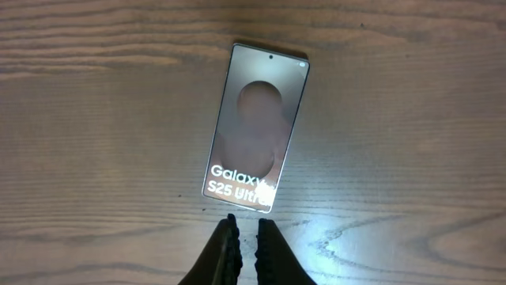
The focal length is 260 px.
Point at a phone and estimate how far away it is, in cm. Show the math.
Pixel: (267, 74)
Edges: (235, 205), (272, 51)
Apparent size = sqrt((272 - 235)**2 + (205 - 51)**2) = 158 px
True size ~ 16.2 cm
Depth = focal length * true size / apparent size = 260 * 16.2 / 158 = 26.7 cm
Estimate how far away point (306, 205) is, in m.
0.29
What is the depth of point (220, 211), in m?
0.29
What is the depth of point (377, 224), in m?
0.29
